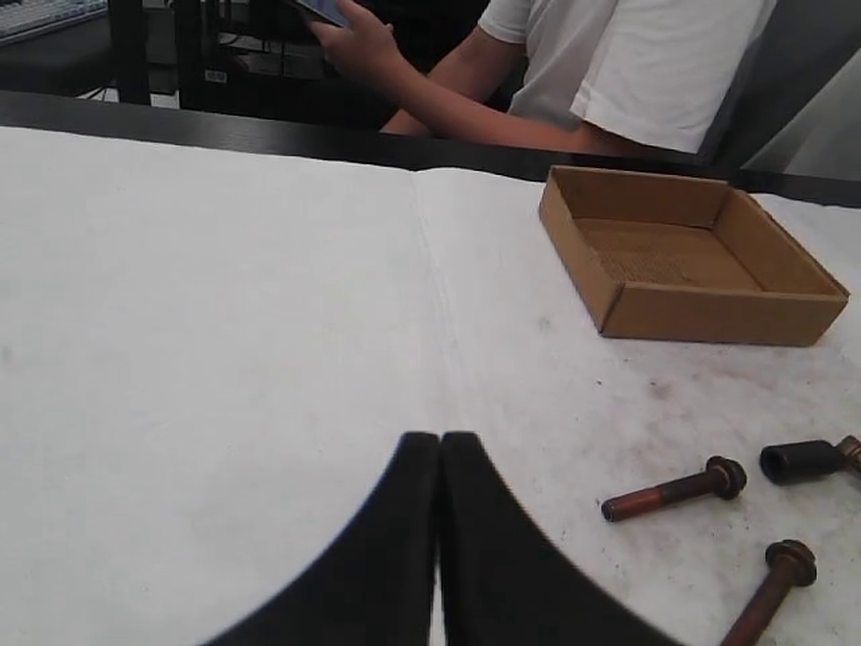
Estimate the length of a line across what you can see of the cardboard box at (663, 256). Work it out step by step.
Actual size ~ 17.4 cm
Edges: (557, 250), (823, 267)
Size in pixels = sqrt((823 - 557)**2 + (267 - 250)**2) = 267 px
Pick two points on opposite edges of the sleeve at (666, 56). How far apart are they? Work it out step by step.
Actual size ~ 12.6 cm
Edges: (606, 30), (729, 84)
Size in pixels = sqrt((729 - 606)**2 + (84 - 30)**2) = 134 px
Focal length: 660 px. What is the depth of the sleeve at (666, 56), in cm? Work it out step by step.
Depth = focal length * actual size / size in pixels = 660 * 12.6 / 134 = 62.1 cm
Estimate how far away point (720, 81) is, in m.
0.622
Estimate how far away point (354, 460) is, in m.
0.295
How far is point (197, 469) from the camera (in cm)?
27.7
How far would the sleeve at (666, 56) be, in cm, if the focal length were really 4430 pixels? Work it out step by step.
Depth = focal length * actual size / size in pixels = 4430 * 12.6 / 134 = 416.6 cm
